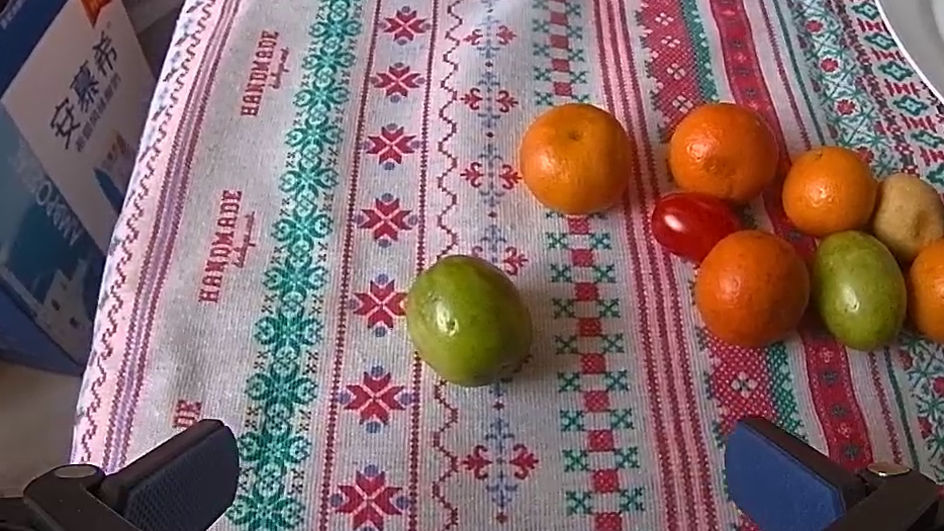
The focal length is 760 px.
> Quick check: how far is the lone green fruit at [469, 321] from the blue carton at [9, 151], in m? No need to be exact.
0.38
> Can the hand, opened 0.069 m, get around the lone green fruit?
Yes
> In terms of depth, which comes first from the camera: the blue carton or the lone green fruit?
lone green fruit
